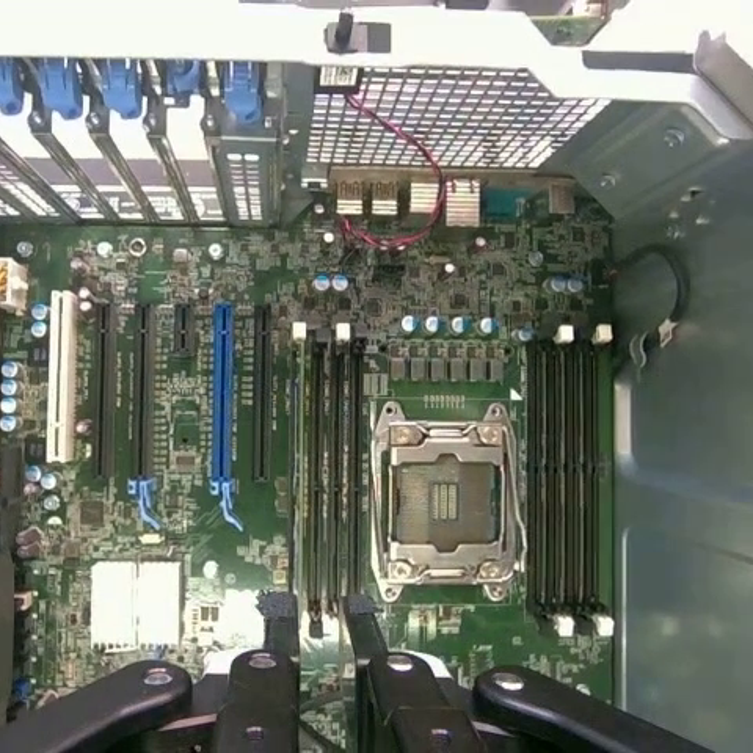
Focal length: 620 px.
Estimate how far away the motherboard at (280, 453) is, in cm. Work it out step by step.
Actual size ≈ 30.8 cm
Edge pixels: (26, 456), (610, 450)
Apparent size = √((610 − 26)² + (456 − 450)²) = 584 px
Depth = focal length × actual size / apparent size = 620 × 30.8 / 584 = 32.7 cm
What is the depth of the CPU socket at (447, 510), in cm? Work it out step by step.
Actual size ≈ 8.3 cm
Edge pixels: (447, 422), (447, 582)
Apparent size = 582 − 422 = 160 px
Depth = focal length × actual size / apparent size = 620 × 8.3 / 160 = 32.2 cm
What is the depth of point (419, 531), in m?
0.323
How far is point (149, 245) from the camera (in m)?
0.330
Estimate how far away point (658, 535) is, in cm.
29.5
